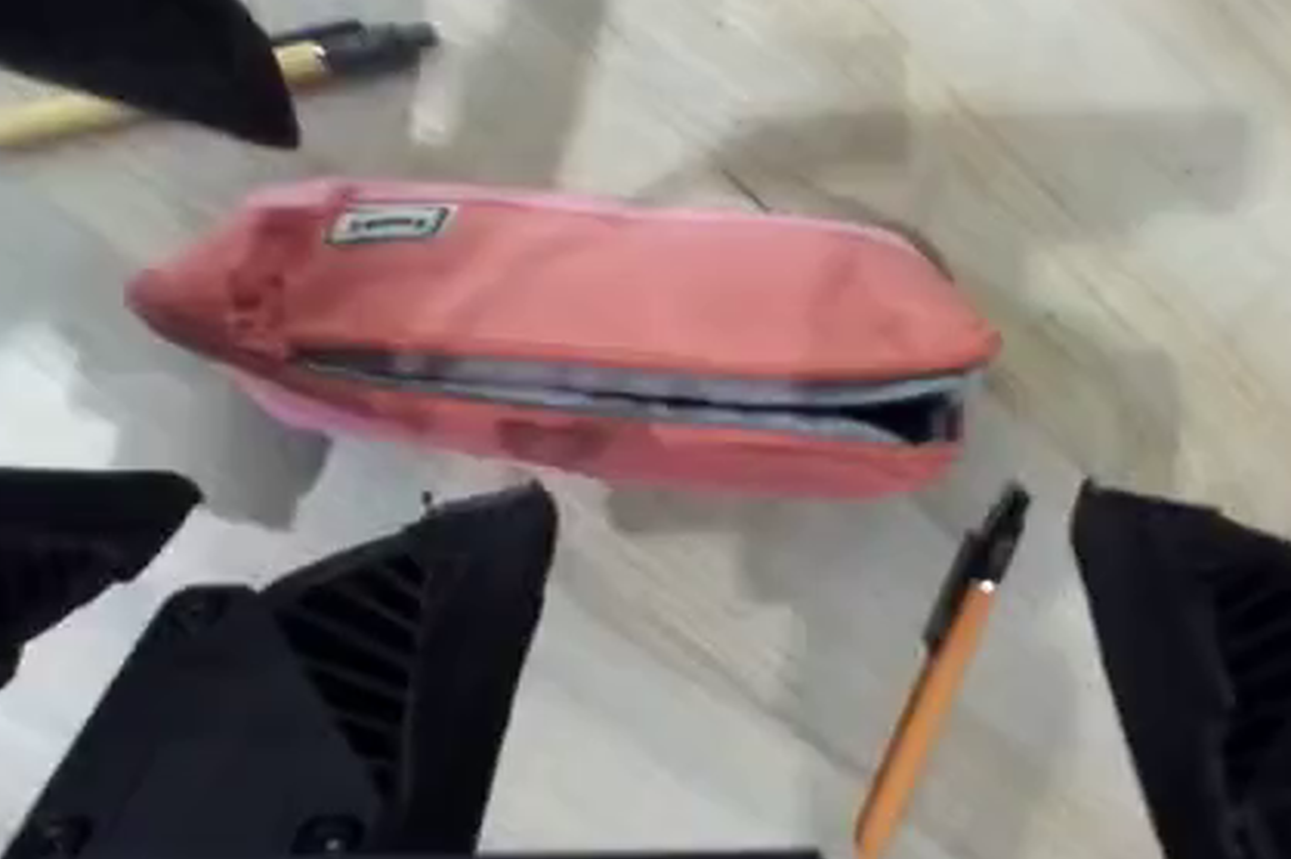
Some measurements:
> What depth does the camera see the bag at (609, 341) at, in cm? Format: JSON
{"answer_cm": 27.8}
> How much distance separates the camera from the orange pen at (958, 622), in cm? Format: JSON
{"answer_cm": 38.7}
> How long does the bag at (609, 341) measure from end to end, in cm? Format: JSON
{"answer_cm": 21.6}
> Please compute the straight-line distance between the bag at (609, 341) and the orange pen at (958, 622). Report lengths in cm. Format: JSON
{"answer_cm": 17.2}
